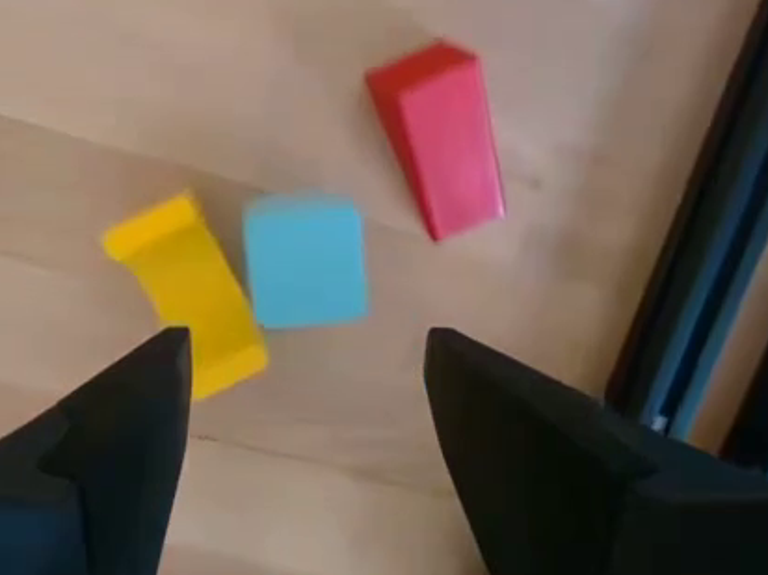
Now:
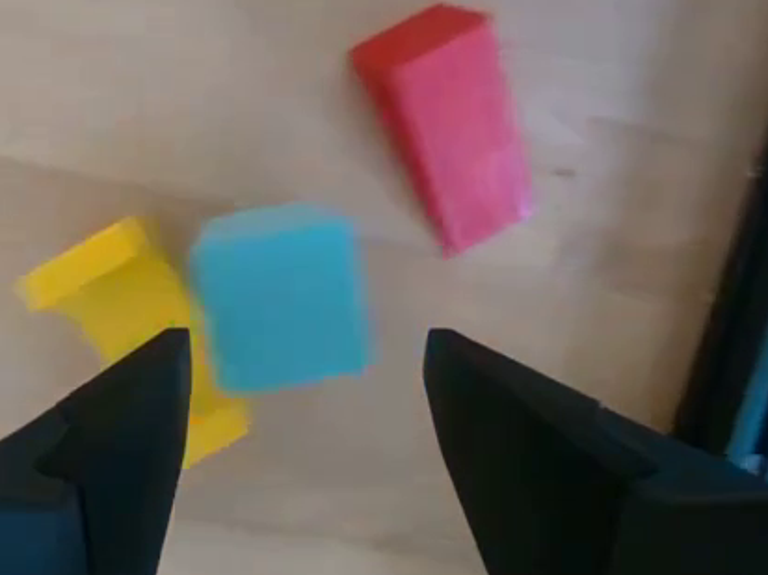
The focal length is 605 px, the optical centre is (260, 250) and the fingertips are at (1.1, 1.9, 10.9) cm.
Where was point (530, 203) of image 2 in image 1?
[505, 207]
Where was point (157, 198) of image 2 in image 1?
[202, 178]
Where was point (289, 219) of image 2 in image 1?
[312, 204]
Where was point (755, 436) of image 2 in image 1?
[664, 401]
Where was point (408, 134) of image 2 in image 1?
[408, 146]
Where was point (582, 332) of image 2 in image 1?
[538, 311]
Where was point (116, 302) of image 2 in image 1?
[175, 258]
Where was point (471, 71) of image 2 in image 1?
[460, 101]
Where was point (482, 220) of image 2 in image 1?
[464, 217]
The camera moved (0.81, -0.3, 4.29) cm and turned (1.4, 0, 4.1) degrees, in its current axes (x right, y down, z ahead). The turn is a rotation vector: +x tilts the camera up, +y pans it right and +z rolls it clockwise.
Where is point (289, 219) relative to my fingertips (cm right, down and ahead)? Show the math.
In image 1: (312, 204)
Lens distortion: small
Without the rotation = (312, 204) rotated by (-1.4, 0, -4.1) degrees = (309, 215)
Shift in x = 309 - 289 = 20 px
Pixels from centre = 309 - 260 = 49 px
Depth = (focal length · move right - pixels from centre · move ahead) / shift = (605 · 0.81 - 49 · 4.29) / 20 = (490.05 - 210.21) / 20 = 279.84 / 20 = 14.0 cm
Right of the camera = (x - centre x) · depth / focal length = (289 - 260) · 14.0 / 605 = 0.7 cm
Down from the camera = (y - centre y) · depth / focal length = (219 - 250) · 14.0 / 605 = -0.7 cm
From the fingertips = (right, down, depth) - fingertips = (0.7, -0.7, 14.0) - (1.1, 1.9, 10.9) = (-0.4, -2.6, 3.1) cm
Between the fingers? no
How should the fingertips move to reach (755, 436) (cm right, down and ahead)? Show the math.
In image 1: (664, 401)
Lens distortion: small
Without the rotation = (664, 401) rotated by (-1.4, 0, -4.1) degrees = (677, 387)
Shift in x = 677 - 755 = -78 px
Pixels from centre = 677 - 260 = 417 px
Depth = (focal length · move right - pixels from centre · move ahead) / shift = (605 · 0.81 - 417 · 4.29) / (-78) = (490.05 - 1788.93) / (-78) = -1298.88 / (-78) = 16.7 cm
Right of the camera ≈ 13.9 cm
Down from the camera ≈ 5.2 cm
From the fingertips = (right, down, depth) - fingertips = (13.9, 5.2, 16.7) - (1.1, 1.9, 10.9) = (12.8, 3.3, 5.8) cm
Between the fingers? no
